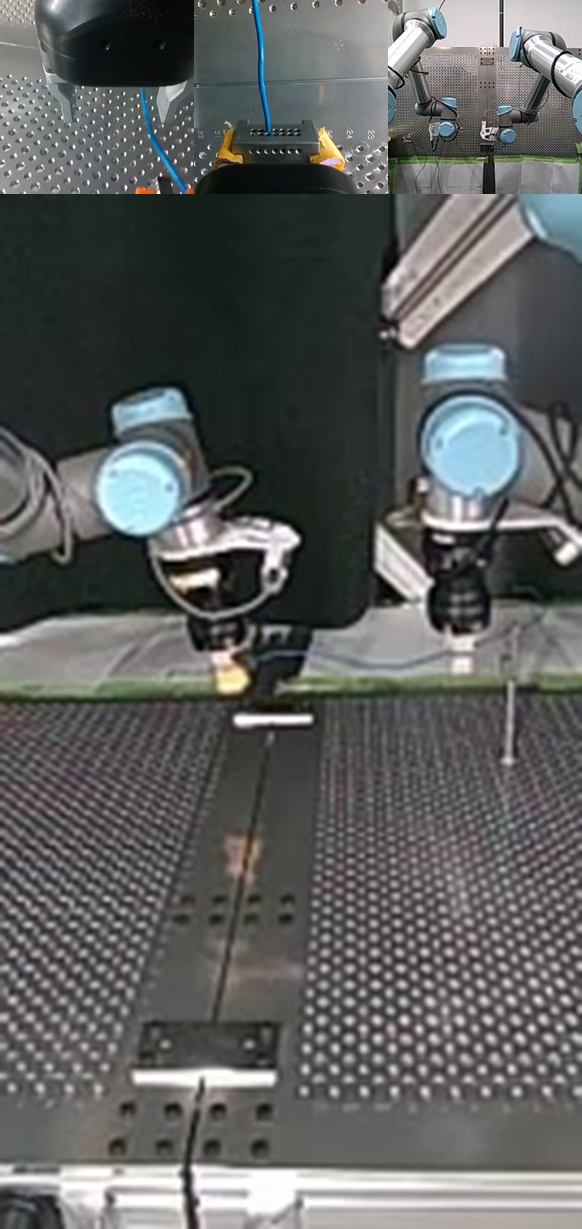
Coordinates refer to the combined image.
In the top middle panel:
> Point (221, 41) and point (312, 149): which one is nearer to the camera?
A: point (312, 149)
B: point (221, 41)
A
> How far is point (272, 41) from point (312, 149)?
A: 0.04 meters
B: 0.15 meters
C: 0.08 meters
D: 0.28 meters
B
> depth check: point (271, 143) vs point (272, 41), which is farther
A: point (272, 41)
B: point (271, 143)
A
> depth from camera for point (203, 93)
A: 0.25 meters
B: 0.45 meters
A
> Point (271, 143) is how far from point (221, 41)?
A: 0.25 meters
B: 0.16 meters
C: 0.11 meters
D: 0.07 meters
B
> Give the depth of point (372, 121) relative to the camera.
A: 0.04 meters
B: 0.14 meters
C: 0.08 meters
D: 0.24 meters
D
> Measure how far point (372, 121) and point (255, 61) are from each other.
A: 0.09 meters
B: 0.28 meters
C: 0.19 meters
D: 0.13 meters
D
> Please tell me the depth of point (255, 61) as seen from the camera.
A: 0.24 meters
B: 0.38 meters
A
